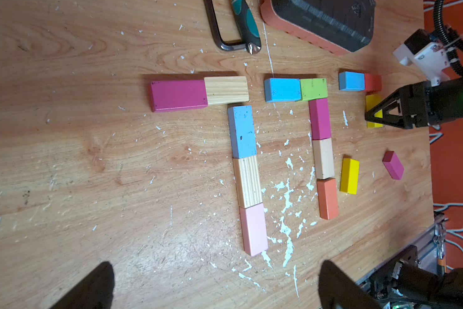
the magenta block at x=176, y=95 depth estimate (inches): 9
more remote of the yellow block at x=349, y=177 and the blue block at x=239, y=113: yellow block
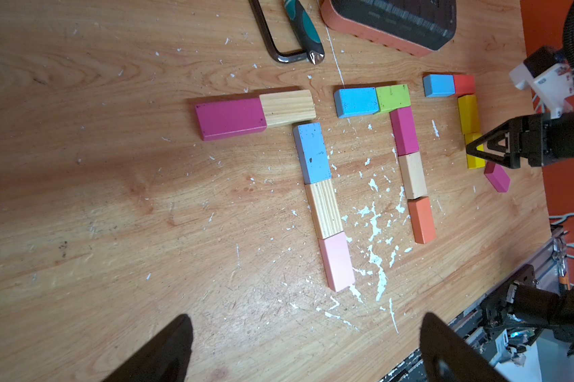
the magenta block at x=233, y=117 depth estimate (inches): 8
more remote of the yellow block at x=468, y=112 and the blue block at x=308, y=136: yellow block
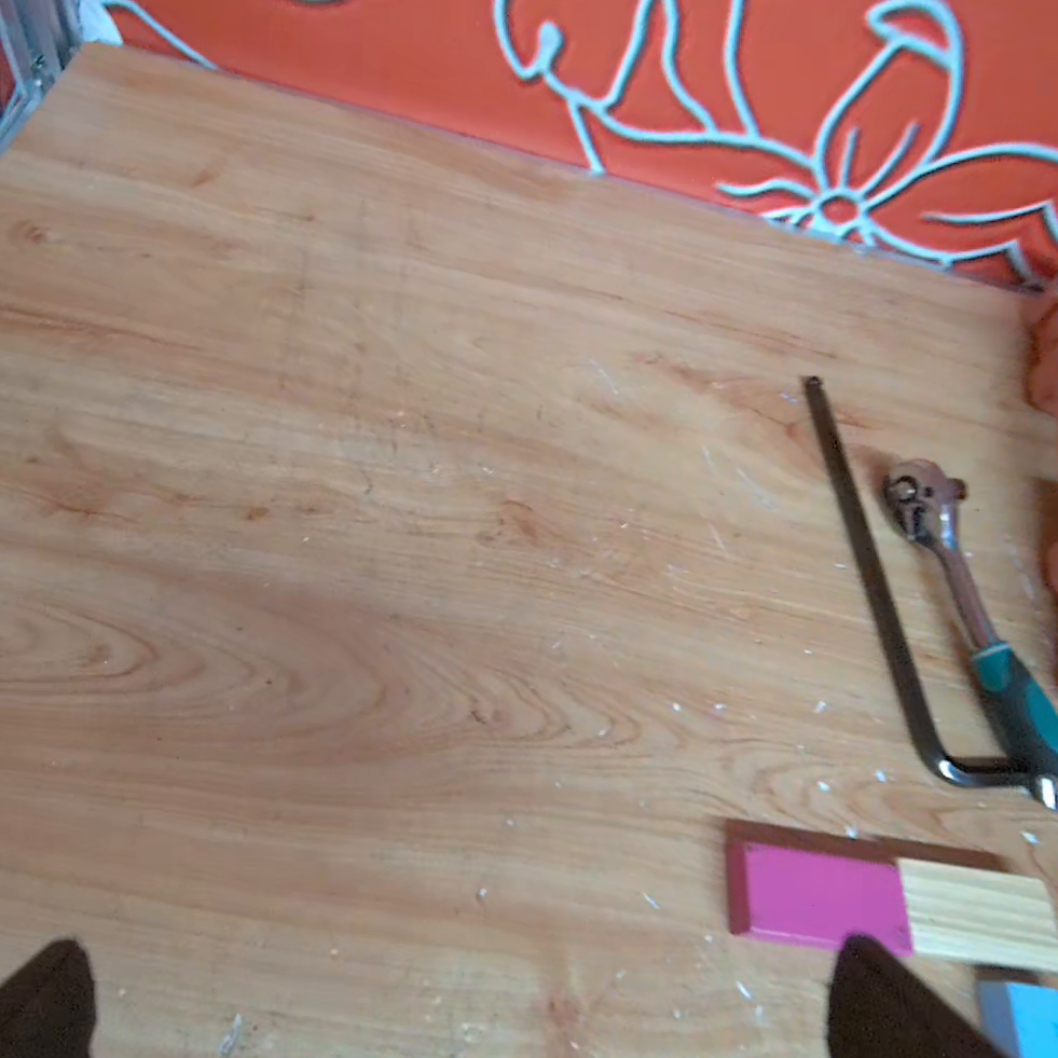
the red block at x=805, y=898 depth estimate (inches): 10
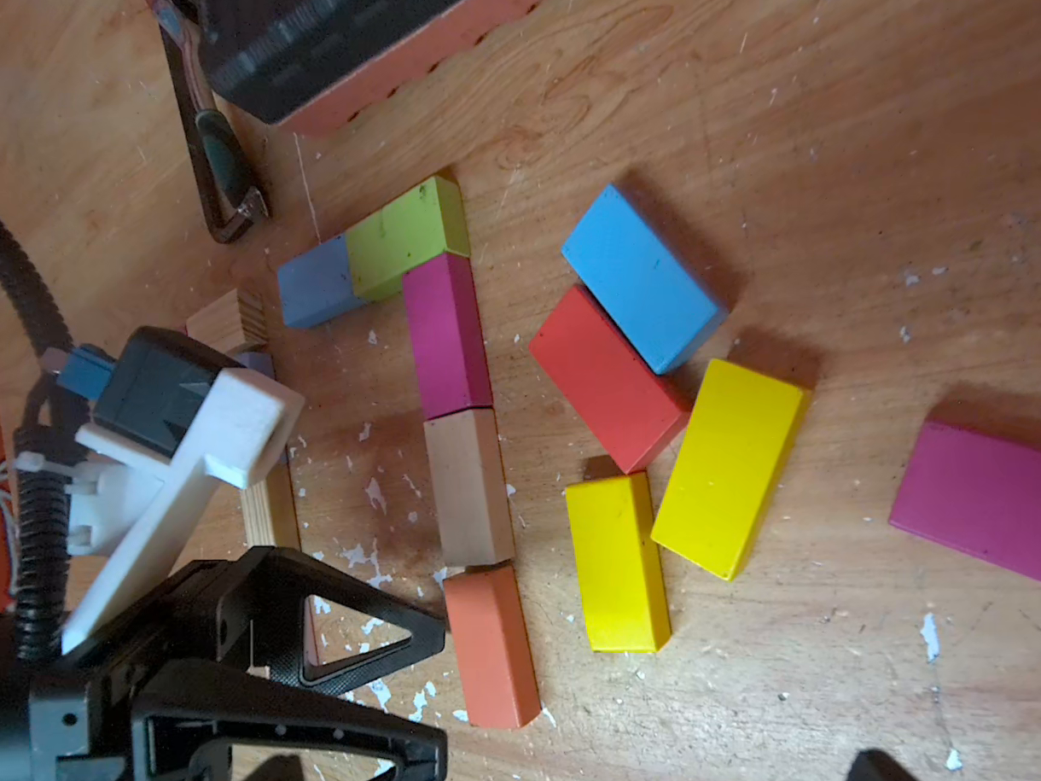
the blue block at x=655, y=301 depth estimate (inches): 8
